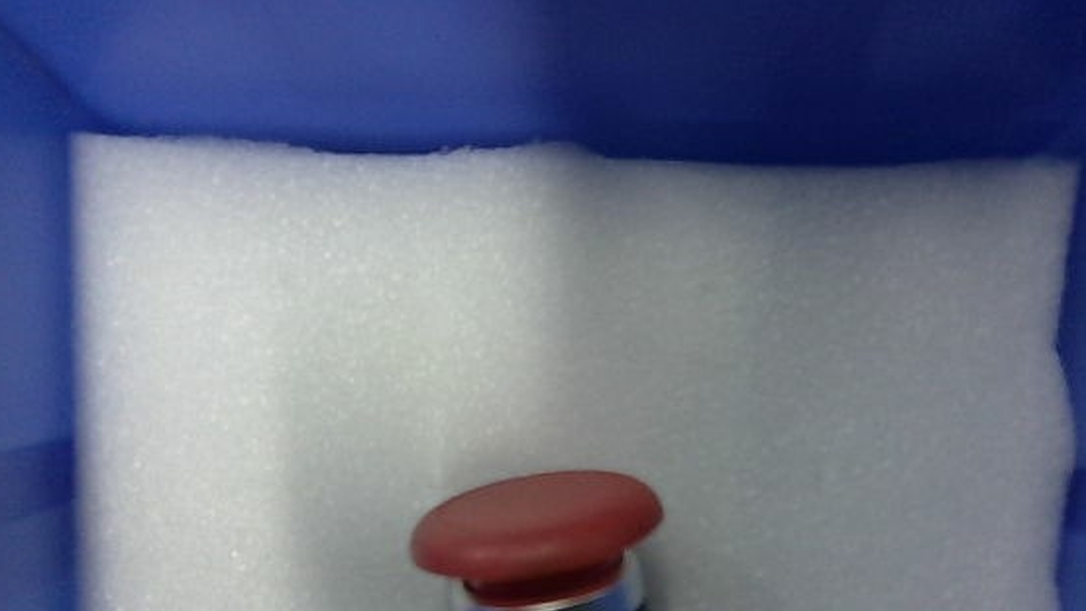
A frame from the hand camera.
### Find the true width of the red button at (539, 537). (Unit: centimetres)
1.8 cm

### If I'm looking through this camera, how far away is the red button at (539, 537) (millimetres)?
120 mm

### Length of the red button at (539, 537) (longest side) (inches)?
1.4 in

